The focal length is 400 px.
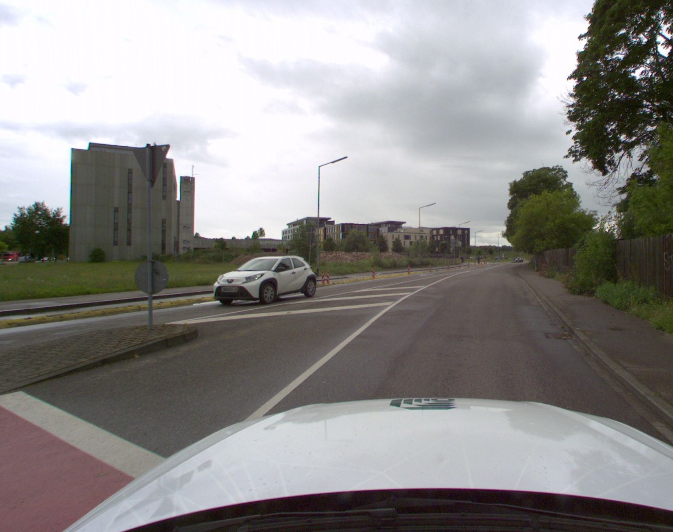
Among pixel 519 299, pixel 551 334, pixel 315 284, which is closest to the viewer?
pixel 551 334

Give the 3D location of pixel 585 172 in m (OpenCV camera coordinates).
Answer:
(17.57, -6.51, 24.86)

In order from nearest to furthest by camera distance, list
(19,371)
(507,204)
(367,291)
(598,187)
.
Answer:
(19,371) → (367,291) → (598,187) → (507,204)

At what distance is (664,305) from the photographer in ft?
22.9

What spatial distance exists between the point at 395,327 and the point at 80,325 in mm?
6682

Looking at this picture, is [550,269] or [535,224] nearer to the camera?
[550,269]

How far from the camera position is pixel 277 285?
43.7ft

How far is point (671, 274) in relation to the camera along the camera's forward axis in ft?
27.0

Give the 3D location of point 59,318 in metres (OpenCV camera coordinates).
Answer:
(-6.48, 1.21, 11.28)

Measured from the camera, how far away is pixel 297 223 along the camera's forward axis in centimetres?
4336

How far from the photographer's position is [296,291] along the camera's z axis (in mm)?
14462

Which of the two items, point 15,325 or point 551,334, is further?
point 15,325

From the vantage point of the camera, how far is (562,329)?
7925mm

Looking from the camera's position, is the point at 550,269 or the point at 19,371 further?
the point at 550,269

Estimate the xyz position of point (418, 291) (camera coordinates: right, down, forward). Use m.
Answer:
(3.55, 1.09, 16.39)

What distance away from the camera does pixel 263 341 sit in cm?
718

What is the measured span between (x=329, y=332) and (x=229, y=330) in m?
1.92

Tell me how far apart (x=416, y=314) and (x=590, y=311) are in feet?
15.0

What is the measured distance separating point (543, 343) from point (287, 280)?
354 inches

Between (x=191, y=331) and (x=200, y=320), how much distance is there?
72.5 inches

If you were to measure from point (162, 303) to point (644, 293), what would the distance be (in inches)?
556

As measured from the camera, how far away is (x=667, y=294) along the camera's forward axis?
8461 millimetres

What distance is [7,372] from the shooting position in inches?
222
